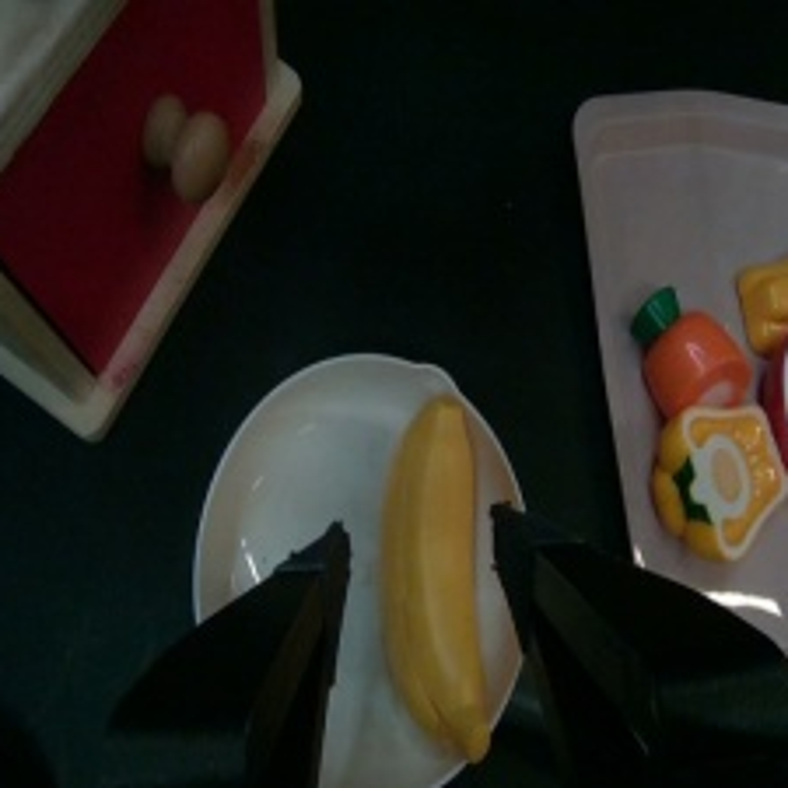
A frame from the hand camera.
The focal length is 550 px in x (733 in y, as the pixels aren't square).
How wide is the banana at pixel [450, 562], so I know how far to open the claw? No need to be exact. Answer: 33mm
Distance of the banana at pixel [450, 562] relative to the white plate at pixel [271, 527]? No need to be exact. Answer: 71mm
